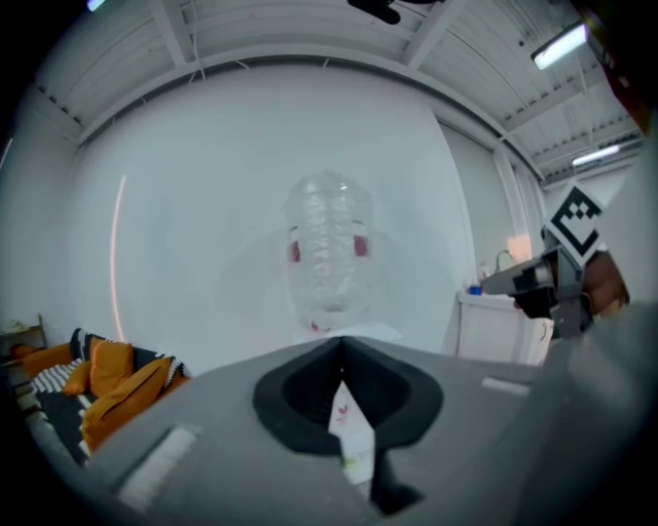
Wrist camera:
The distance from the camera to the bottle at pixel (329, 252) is 39.5 centimeters.
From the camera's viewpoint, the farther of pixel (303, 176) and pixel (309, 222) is pixel (303, 176).
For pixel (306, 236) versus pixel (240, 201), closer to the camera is pixel (306, 236).
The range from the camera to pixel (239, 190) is 62.5 centimeters.
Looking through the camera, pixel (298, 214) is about 42.6 centimeters away.
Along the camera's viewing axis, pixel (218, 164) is 60.5 centimeters out.
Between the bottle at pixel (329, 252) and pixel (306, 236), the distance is 7.6 centimeters.
